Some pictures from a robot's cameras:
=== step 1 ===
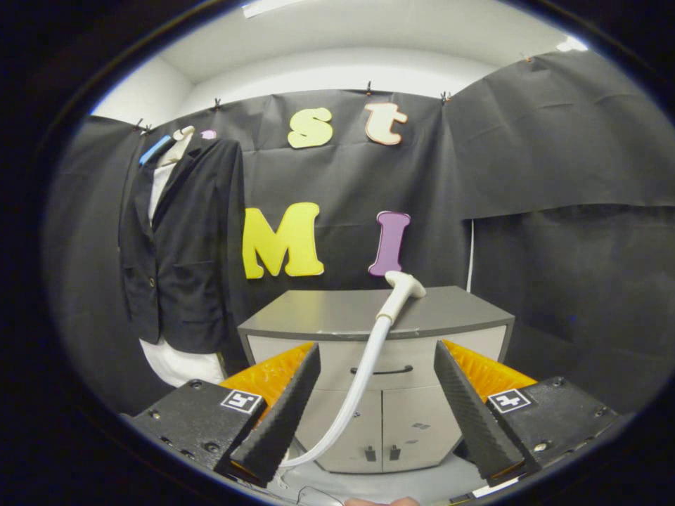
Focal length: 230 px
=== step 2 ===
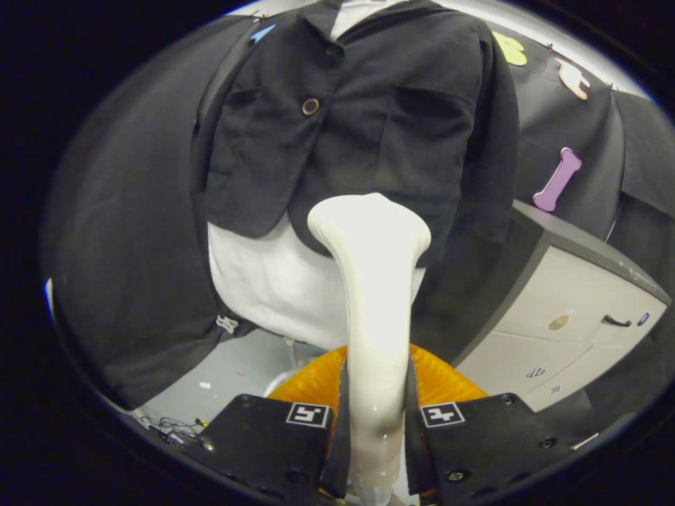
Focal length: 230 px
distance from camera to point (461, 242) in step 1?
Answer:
80.6 cm
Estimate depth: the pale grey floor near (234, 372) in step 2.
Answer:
94.4 cm
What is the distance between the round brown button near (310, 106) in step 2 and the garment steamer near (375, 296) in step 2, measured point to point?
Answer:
25.0 cm
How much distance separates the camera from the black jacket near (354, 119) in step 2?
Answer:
20.6 cm
